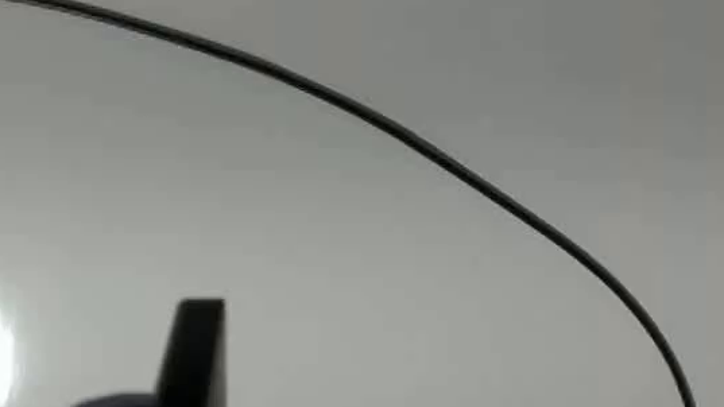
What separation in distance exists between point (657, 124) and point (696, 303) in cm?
10.8

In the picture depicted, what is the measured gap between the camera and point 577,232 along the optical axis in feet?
1.690

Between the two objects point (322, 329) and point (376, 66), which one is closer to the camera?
point (376, 66)

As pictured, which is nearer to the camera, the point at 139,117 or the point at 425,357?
the point at 139,117

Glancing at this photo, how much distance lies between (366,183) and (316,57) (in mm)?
69

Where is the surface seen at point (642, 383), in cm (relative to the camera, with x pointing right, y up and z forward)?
(15.6, -10.1, 55.6)

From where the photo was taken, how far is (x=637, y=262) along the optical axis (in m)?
0.526

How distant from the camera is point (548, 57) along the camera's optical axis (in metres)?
0.478

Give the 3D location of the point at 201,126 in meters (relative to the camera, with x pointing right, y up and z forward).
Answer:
(-0.077, 0.037, 0.473)

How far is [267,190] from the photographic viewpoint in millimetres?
488

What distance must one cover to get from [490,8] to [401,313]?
0.536ft

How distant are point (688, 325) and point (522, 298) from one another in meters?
0.096

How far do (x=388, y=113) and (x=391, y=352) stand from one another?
0.133 metres

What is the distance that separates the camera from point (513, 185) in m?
0.501

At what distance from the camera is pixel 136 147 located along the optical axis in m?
0.474

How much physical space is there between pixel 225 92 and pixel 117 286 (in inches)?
4.59

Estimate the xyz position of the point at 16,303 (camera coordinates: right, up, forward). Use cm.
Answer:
(-17.6, -5.1, 49.8)

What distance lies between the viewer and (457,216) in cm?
50.4

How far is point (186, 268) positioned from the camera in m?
0.500

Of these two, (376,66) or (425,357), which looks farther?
(425,357)

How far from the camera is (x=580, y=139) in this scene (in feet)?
1.627
